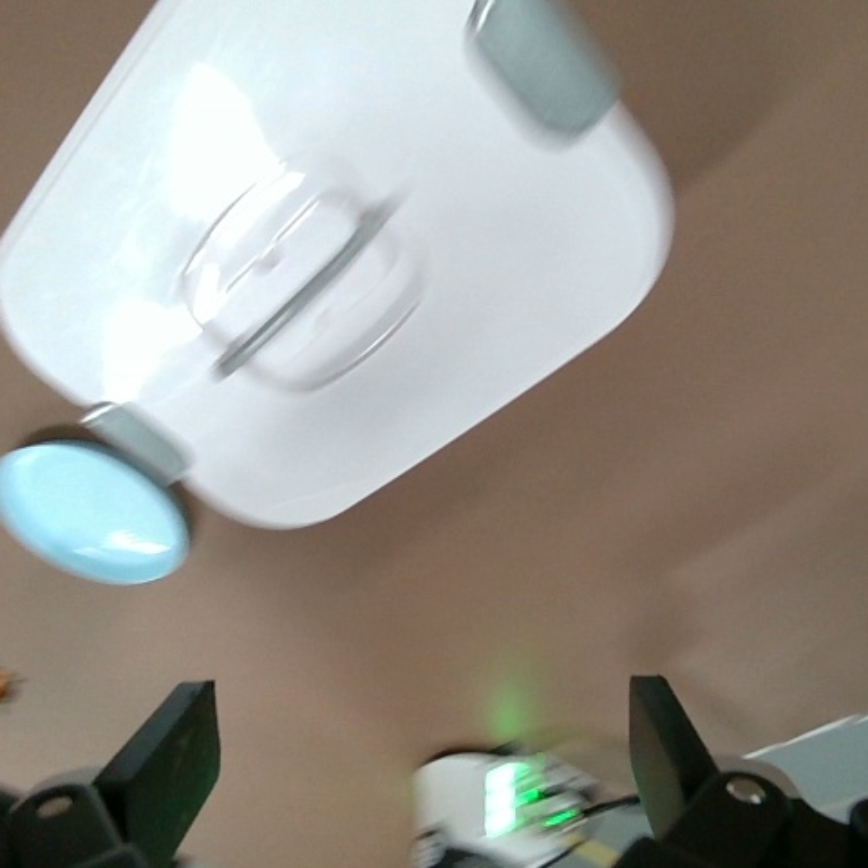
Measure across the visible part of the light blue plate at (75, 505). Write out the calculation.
Actual size ≈ 19.1 cm
Opposite edges: (4, 456), (172, 568)
Size in pixels = sqrt((172 - 4)^2 + (568 - 456)^2) = 202 px
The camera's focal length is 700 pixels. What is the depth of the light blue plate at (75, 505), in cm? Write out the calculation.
Distance from the camera = focal length * actual size / size in pixels = 700 * 19.1 / 202 = 66.2 cm
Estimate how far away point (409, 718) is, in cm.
89.1
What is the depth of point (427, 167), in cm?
31.6
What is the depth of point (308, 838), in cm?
116.0
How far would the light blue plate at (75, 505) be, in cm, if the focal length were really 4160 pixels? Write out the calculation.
Distance from the camera = focal length * actual size / size in pixels = 4160 * 19.1 / 202 = 393.3 cm
